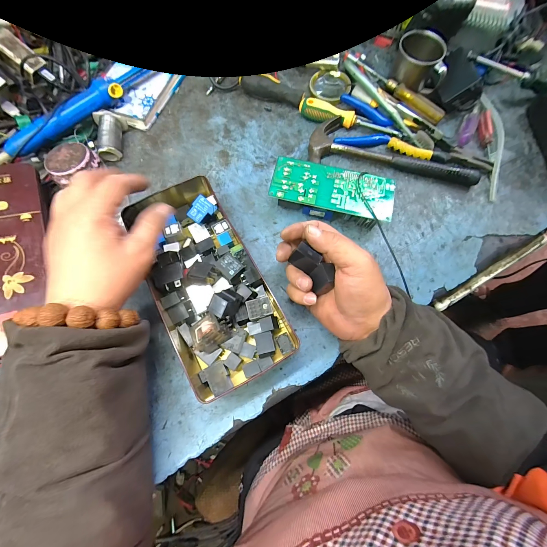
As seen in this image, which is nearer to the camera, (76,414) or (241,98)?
(76,414)

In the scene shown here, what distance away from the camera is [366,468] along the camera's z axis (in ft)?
0.91

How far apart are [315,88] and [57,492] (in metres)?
0.58

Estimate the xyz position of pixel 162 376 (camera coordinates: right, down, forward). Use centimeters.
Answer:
(-12.9, 12.0, 30.0)

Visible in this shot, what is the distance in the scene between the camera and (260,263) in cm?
34.8

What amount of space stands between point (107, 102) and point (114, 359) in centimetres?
38.5

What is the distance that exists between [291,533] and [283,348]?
5.91 inches

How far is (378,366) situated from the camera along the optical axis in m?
0.25

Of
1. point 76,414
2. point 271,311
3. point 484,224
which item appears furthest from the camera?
point 484,224

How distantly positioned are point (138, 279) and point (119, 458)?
150 mm

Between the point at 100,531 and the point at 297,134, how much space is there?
1.649 feet

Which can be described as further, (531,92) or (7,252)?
(531,92)

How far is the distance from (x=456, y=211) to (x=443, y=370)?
241 millimetres

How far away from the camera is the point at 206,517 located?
1.713 feet

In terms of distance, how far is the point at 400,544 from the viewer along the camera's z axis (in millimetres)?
163

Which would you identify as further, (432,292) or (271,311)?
(432,292)

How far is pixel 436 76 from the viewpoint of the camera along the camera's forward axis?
0.41 meters

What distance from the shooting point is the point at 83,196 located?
0.744ft

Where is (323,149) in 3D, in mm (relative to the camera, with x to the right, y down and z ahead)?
(73, -182, 380)

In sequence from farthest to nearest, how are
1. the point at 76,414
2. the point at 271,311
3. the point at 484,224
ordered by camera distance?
the point at 484,224 → the point at 271,311 → the point at 76,414

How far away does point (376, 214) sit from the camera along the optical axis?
32.8cm

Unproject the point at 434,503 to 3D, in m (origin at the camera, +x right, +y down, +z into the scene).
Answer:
(0.117, 0.167, 0.188)

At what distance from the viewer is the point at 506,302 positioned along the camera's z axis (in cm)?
103.4
